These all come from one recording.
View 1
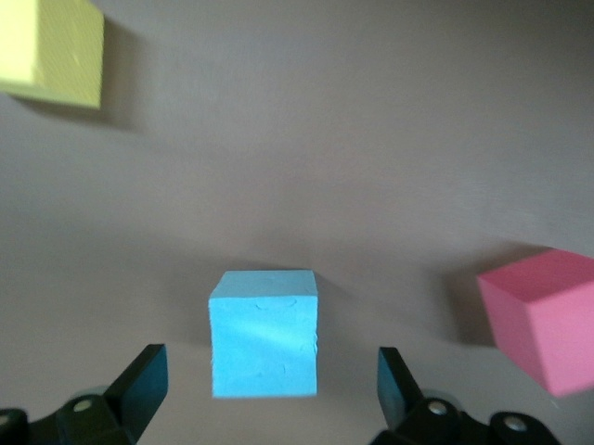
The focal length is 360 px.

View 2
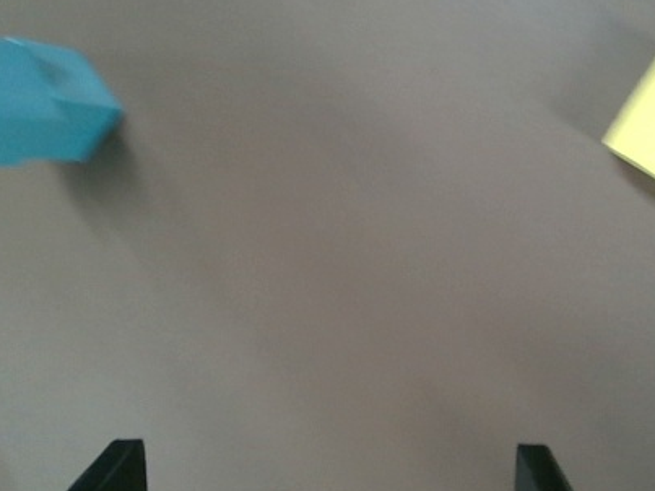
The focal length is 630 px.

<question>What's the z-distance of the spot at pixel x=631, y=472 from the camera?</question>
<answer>Approximately 346 millimeters.</answer>
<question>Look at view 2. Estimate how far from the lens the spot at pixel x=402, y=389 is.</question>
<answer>Approximately 404 millimeters.</answer>
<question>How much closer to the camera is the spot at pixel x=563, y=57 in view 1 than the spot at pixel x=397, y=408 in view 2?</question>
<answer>171 millimeters.</answer>
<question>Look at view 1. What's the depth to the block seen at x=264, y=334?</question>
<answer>Approximately 199 millimeters.</answer>
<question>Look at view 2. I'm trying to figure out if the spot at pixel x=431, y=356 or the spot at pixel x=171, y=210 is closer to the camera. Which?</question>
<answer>The spot at pixel x=431, y=356.</answer>
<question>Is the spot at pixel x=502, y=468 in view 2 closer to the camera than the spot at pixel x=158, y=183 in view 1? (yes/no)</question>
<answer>No.</answer>
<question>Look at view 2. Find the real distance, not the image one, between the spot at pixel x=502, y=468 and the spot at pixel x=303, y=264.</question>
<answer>Approximately 181 millimeters.</answer>
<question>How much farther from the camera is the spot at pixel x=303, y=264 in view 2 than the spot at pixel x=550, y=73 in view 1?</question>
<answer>191 millimeters.</answer>
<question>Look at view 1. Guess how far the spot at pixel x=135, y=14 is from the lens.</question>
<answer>Approximately 232 millimeters.</answer>
